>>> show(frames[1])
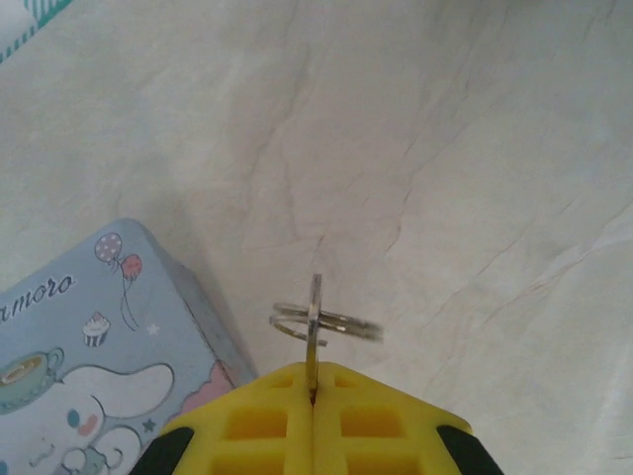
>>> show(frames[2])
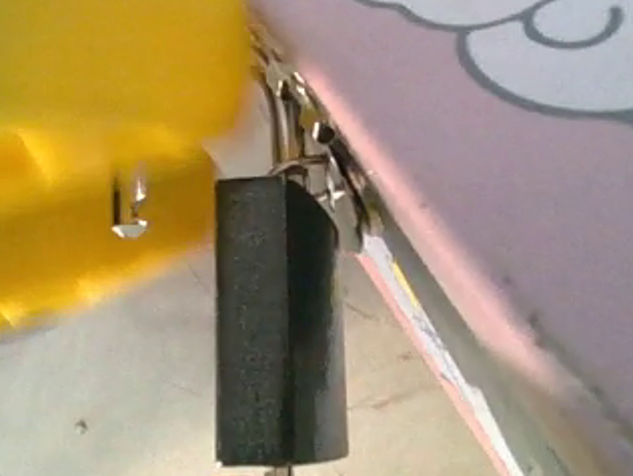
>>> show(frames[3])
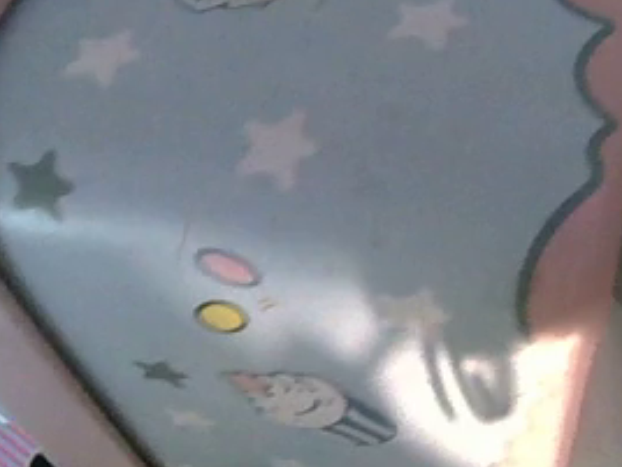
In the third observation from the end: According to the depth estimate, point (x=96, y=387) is 17.5 centimeters from the camera.
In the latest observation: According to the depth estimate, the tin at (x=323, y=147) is 7.5 centimeters from the camera.
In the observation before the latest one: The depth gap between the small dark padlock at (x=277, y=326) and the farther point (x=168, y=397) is 13.0 centimeters.
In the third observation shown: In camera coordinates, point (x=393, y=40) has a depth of 7.9 centimeters.
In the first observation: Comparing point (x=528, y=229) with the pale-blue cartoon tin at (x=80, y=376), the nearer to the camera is the pale-blue cartoon tin at (x=80, y=376).
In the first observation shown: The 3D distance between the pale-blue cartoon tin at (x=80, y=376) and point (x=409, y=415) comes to 17.1 centimeters.
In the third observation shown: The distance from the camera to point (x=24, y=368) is 10.3 centimeters.
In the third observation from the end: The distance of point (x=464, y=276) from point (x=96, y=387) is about 21.3 centimeters.
